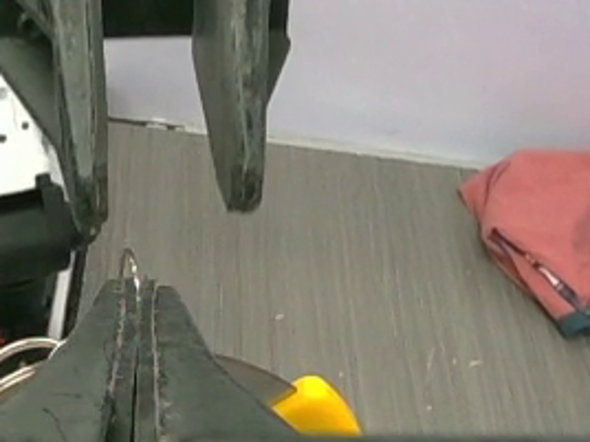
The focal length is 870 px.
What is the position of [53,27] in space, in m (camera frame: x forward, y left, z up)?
(0.153, 0.044, 0.036)

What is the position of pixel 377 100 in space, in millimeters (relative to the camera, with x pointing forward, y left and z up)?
(928, -83, 127)

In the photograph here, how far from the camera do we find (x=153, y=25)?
0.702 feet

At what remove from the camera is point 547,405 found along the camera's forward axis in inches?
29.07

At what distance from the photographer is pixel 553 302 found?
79.1 cm

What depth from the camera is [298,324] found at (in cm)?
73.3

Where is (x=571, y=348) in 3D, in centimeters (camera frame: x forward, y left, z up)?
(78.6, -23.1, -10.8)

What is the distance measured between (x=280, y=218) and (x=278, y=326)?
0.12 m

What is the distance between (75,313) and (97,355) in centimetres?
60.7

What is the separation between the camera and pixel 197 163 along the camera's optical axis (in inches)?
32.93

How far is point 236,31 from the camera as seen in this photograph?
160mm

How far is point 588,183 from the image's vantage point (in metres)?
0.88

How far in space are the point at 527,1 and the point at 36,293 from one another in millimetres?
533

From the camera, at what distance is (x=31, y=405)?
8.7 cm

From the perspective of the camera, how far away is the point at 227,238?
780 millimetres

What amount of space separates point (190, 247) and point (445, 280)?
0.23 meters

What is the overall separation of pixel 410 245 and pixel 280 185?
13.3cm

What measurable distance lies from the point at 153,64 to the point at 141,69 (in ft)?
0.04
